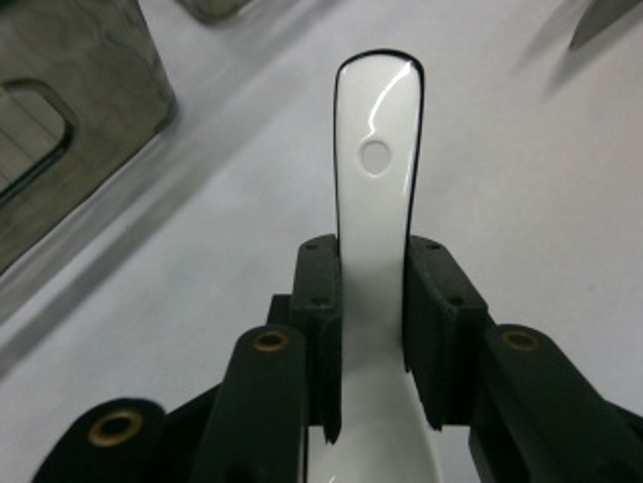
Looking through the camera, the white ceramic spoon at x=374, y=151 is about 0.087 m away.
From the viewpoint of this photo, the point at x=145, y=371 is 0.140 m away.
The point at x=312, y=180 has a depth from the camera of 0.160 m.
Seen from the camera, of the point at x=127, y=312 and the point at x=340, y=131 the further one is the point at x=127, y=312.
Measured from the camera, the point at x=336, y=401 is 0.077 m away.
